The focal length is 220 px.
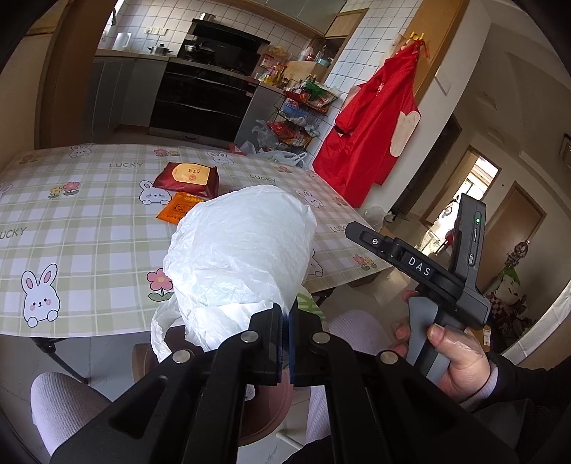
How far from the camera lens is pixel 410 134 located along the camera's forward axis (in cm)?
90.4

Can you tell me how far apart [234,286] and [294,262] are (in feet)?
0.124

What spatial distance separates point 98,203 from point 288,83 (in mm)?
2269

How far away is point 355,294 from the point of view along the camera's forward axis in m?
1.316

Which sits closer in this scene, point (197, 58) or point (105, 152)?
point (105, 152)

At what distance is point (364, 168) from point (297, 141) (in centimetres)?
88.2

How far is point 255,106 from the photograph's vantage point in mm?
1867

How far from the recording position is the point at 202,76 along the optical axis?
1.499m

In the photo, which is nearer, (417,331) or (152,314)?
(417,331)

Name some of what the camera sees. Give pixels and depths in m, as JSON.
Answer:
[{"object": "crumpled white plastic bag", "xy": [243, 253], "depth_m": 0.126}, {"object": "red packet", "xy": [187, 177], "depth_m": 0.427}]

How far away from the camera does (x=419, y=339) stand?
170 mm

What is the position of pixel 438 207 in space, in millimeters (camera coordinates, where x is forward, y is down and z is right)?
(3777, -634, 3262)

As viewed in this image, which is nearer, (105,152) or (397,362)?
(397,362)

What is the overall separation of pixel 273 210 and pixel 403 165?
1.280 m

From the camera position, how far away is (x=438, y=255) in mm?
3125

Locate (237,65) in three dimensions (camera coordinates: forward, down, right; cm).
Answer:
(182.8, -188.6, -51.0)

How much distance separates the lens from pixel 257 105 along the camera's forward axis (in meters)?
1.862

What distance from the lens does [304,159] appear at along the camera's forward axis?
1736mm
